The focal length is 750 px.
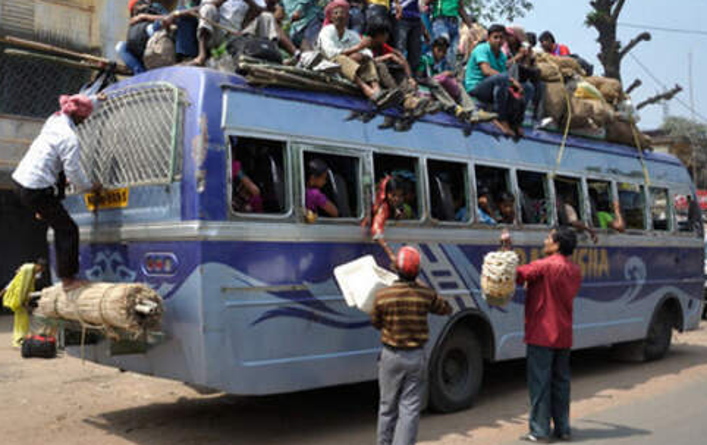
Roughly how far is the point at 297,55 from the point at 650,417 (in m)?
4.78

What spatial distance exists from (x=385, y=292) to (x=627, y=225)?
5703 millimetres

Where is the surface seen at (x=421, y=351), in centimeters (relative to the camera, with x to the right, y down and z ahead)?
(49, 92, 540)

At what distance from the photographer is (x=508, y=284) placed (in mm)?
6100

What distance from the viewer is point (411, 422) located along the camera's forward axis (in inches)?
208

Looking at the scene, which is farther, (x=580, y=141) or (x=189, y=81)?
(x=580, y=141)

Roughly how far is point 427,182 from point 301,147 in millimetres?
1596

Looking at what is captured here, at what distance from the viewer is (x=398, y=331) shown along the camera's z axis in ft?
17.4

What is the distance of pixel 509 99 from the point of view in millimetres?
8374

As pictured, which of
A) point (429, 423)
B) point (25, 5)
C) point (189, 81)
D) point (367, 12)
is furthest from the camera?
point (25, 5)

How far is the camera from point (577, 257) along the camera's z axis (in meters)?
8.90

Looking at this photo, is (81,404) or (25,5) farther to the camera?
(25,5)

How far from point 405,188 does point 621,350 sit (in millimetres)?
5375

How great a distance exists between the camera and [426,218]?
7.13 meters

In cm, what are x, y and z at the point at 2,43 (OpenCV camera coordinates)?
(-780, -397, 1631)

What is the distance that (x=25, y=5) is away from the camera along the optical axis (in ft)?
54.3

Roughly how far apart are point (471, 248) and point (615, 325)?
9.84 ft

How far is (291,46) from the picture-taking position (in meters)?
7.55

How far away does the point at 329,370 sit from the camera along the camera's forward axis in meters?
6.13

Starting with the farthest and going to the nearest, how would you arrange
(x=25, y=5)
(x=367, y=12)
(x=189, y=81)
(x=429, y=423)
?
(x=25, y=5) → (x=367, y=12) → (x=429, y=423) → (x=189, y=81)

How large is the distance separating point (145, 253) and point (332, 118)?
193 centimetres

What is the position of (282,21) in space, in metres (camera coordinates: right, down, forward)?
(-0.86, -2.44, 8.98)

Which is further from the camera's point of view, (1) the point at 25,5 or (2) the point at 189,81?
(1) the point at 25,5
